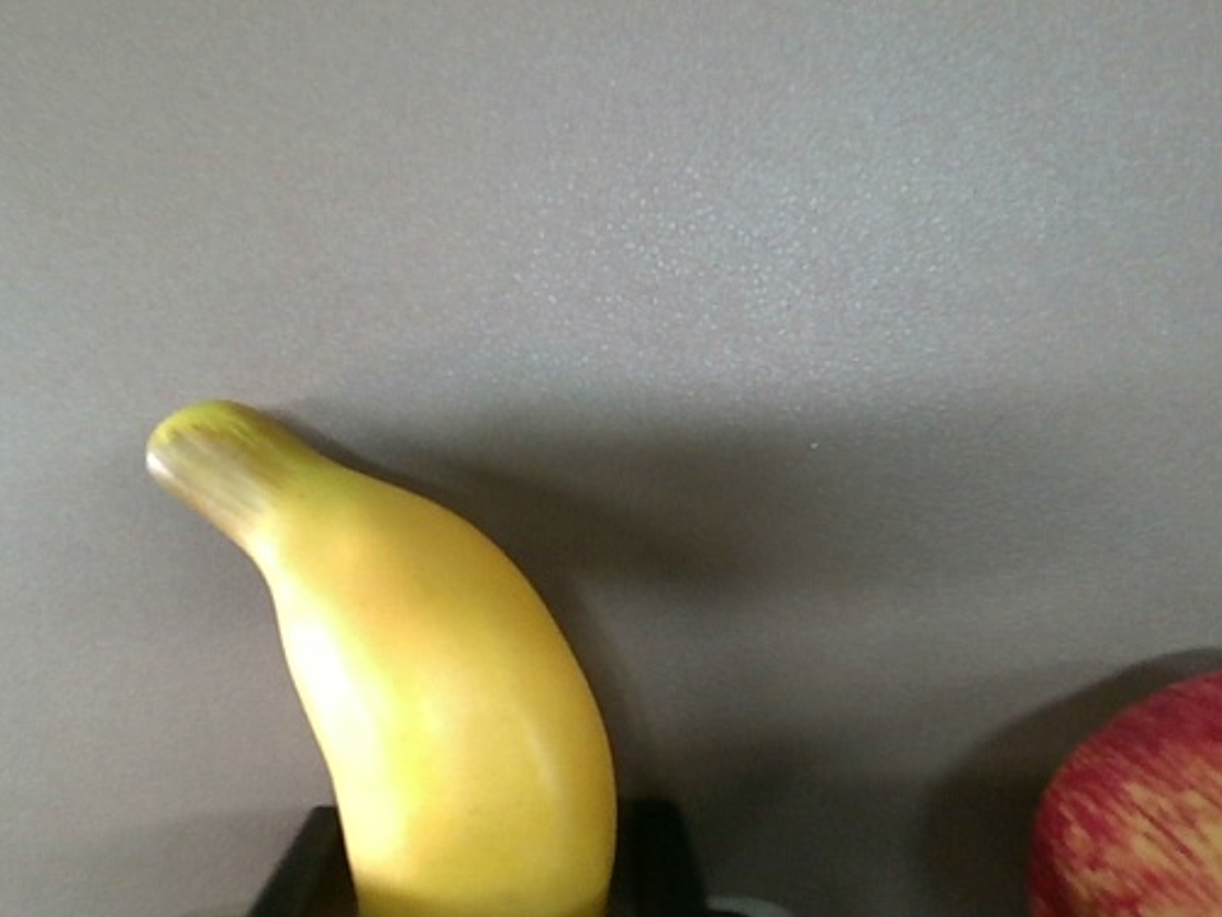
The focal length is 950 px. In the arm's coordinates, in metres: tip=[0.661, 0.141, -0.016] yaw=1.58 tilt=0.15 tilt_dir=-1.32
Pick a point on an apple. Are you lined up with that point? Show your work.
Apple: at (1179, 835)
Spot straight below the gripper: (497, 855)
Offset right in the image ~ 0.090 m
Offset up in the image ~ 0.027 m
Image right, in the arm's axes = (cos(yaw), sin(yaw)) = (cos(1.58), sin(1.58)) = (-0.009, 1.000)
Image up, in the arm's axes = (-sin(yaw), cos(yaw)) = (-1.000, -0.009)
Move = offset right * image right + offset up * image up = 0.090 * (-0.009, 1.000) + 0.027 * (-1.000, -0.009) = (-0.028, 0.090) m
Target = tip + move = (0.661, 0.141) + (-0.028, 0.090) = (0.633, 0.231) m
Length of the move = sqrt((-0.028)**2 + 0.090**2) = 0.094 m
Lined up (within 0.02 m)? 0.094 >= 0.02, so no
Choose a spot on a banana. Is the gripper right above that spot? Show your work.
Banana: at (437, 676)
Spot straight below the gripper: (497, 855)
Offset right in the image ~ 0.001 m
Offset up in the image ~ 0.044 m
Image right, in the arm's axes = (cos(yaw), sin(yaw)) = (cos(1.58), sin(1.58)) = (-0.009, 1.000)
Image up, in the arm's axes = (-sin(yaw), cos(yaw)) = (-1.000, -0.009)
Move = offset right * image right + offset up * image up = 0.001 * (-0.009, 1.000) + 0.044 * (-1.000, -0.009) = (-0.044, 0.001) m
Target = tip + move = (0.661, 0.141) + (-0.044, 0.001) = (0.617, 0.142) m
Length of the move = sqrt((-0.044)**2 + 0.001**2) = 0.044 m
Lined up (within 0.02 m)? 0.044 >= 0.02, so no
